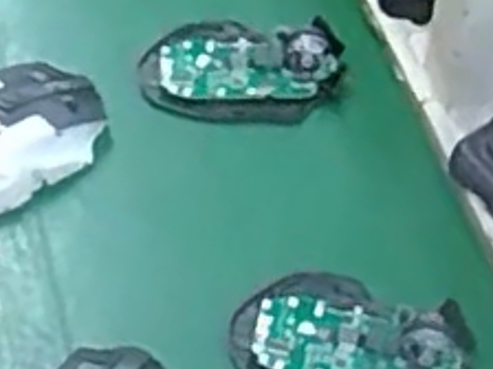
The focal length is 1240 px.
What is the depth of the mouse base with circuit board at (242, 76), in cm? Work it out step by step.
Edges: (139, 77), (346, 69)
Real size ≈ 12.1 cm
Size in the image = √((346 − 139)² + (77 − 69)²) = 207 px
Distance = focal length × real size / size in the image = 1240 × 12.1 / 207 = 72.5 cm
